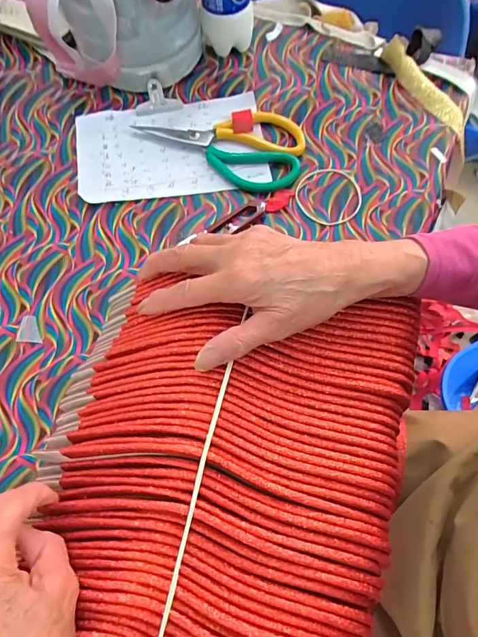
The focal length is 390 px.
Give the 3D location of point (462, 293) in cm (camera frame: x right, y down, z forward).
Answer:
(18.1, -1.4, 32.2)

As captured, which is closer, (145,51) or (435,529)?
(435,529)

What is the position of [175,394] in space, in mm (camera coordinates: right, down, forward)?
(-46, 60, 281)

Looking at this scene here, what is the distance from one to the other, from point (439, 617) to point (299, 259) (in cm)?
34.8

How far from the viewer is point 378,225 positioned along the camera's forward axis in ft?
1.437

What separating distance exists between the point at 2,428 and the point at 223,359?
0.745 ft

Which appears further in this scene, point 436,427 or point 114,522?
point 436,427

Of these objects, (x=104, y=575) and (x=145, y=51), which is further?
(x=145, y=51)

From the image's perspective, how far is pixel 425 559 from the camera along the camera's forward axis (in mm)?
347

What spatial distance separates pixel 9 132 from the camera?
0.508 m

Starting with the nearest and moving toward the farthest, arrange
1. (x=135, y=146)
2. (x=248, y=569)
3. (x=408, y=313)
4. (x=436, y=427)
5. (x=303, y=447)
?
(x=248, y=569) → (x=303, y=447) → (x=408, y=313) → (x=436, y=427) → (x=135, y=146)

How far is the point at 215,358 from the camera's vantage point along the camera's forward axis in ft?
0.911

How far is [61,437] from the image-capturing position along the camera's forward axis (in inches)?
11.48

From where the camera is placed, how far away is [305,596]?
0.234m

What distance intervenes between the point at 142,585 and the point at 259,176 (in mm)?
409

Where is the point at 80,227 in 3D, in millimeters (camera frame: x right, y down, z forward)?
(-169, -88, 442)

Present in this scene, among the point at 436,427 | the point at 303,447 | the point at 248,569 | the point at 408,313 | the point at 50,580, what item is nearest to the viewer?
the point at 50,580

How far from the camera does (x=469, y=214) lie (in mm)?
1442

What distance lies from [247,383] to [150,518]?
0.114 metres

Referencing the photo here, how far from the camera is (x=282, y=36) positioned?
576 mm

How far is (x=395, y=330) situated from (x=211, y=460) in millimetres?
179

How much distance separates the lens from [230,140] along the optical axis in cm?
48.2

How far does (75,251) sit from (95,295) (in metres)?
0.058
